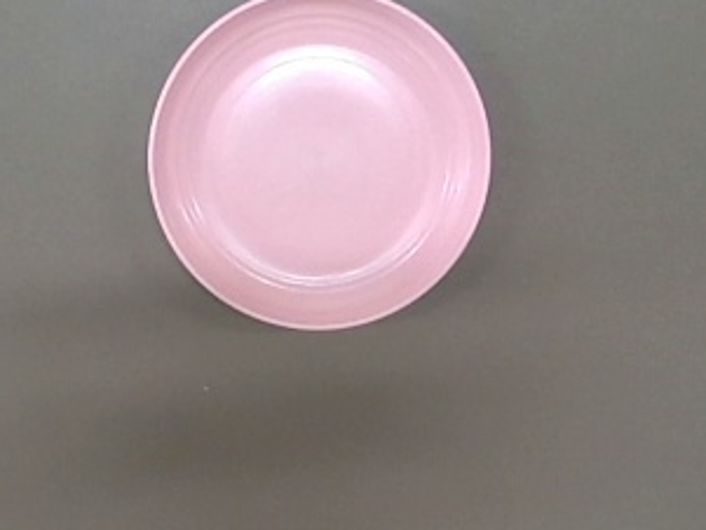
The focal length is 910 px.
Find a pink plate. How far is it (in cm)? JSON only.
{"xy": [317, 139], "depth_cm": 54.1}
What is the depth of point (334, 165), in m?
0.544
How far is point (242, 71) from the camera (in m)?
0.532
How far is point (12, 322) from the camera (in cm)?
56.4
